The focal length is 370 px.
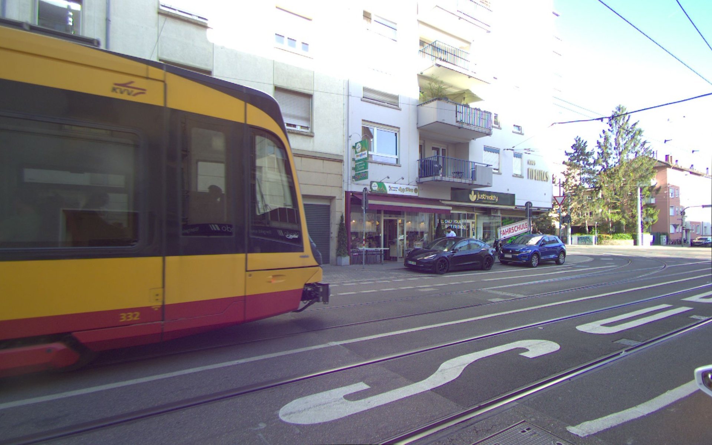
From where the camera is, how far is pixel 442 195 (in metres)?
20.3

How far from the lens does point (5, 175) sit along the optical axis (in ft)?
11.0

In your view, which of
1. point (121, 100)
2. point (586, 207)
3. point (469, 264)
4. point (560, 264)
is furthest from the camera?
point (586, 207)

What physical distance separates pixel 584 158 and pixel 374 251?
53558 millimetres

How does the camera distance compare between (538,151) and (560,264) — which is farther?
(538,151)

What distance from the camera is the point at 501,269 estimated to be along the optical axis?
15.0 meters

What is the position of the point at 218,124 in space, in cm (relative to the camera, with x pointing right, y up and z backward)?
(-166, 115, -433)

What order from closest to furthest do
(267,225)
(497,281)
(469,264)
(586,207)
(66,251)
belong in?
(66,251) < (267,225) < (497,281) < (469,264) < (586,207)

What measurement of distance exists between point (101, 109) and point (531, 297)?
8.22 metres

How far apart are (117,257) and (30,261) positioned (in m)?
0.66

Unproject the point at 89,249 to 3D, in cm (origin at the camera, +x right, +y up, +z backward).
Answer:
(-268, -23, -363)

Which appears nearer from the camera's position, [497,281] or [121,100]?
[121,100]

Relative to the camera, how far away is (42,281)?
3.39 meters

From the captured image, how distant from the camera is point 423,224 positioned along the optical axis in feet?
67.3

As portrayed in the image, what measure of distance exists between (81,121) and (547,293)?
9144 millimetres

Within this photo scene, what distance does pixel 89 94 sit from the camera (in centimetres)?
366

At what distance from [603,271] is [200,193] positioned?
48.0 ft

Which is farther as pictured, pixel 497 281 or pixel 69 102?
pixel 497 281

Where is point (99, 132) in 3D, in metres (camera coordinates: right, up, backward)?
(-2.64, 0.91, -3.71)

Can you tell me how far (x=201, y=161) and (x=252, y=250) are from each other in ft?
3.84

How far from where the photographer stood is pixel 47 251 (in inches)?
134

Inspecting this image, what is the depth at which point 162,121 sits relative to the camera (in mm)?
3986

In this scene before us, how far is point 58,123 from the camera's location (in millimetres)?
3471
